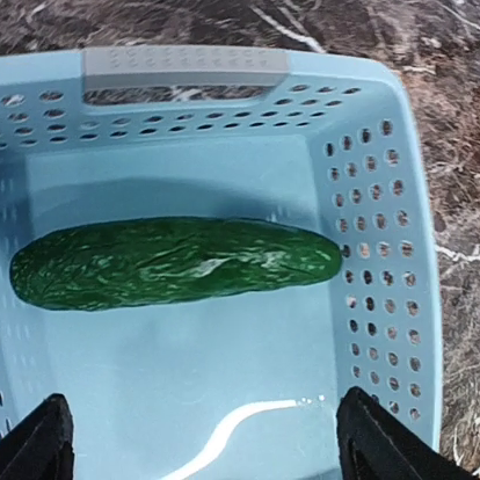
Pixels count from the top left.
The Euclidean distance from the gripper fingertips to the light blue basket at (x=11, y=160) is 158 mm.
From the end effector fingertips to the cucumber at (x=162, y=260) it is 86 mm.
